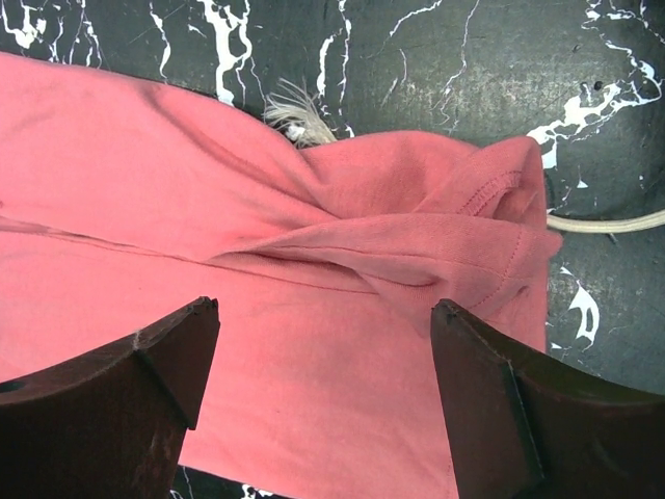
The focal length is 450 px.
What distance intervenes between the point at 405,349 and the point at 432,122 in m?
0.110

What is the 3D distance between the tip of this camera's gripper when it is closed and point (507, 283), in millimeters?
75

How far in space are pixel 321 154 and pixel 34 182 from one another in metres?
0.185

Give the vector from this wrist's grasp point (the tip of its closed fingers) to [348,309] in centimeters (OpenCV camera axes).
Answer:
(1.2, 1.1, 8.0)

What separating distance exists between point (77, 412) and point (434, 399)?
185 mm

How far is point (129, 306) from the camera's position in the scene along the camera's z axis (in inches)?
10.80

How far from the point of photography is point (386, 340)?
0.744 ft

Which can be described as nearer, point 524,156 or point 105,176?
point 524,156

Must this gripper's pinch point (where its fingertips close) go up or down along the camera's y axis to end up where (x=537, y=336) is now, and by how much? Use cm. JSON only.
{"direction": "down", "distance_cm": 2.0}

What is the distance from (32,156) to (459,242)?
0.251 metres

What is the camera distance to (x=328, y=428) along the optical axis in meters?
0.248

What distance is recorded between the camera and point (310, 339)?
0.240 m

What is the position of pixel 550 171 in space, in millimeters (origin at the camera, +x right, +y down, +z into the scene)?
(94, -34, 192)

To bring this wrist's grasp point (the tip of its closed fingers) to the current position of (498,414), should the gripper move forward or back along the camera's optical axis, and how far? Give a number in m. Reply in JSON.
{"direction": "back", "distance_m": 0.064}

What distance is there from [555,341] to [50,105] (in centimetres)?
29.2

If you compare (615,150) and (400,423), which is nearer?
(615,150)

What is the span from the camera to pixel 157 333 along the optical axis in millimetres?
109

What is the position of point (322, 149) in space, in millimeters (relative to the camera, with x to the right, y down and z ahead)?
(-4, -46, 209)

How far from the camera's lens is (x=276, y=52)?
0.218m

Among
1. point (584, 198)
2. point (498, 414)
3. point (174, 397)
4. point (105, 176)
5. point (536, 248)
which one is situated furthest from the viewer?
point (105, 176)

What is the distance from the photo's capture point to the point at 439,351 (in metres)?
0.135

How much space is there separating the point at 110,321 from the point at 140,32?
16.9cm

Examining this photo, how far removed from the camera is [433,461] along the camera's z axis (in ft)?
0.764

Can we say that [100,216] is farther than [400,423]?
Yes

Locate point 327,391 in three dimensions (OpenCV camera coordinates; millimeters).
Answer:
(-2, 77, 244)

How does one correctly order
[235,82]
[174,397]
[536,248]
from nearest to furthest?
[174,397] → [536,248] → [235,82]

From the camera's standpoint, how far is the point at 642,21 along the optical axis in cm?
17.0
